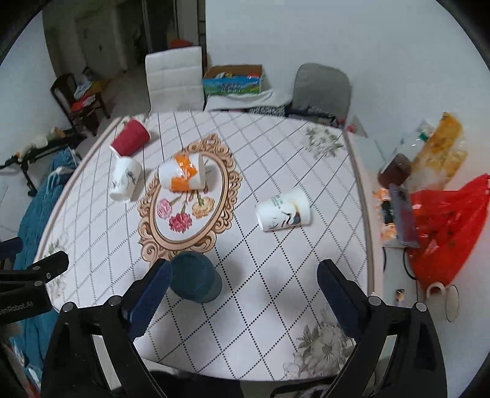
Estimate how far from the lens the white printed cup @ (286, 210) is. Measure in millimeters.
Roughly 281 mm
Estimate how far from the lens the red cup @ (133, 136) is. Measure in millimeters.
Roughly 384 mm
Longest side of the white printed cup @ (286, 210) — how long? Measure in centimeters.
Roughly 8.7 cm
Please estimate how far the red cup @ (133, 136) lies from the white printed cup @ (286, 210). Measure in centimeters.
Roughly 39.5 cm
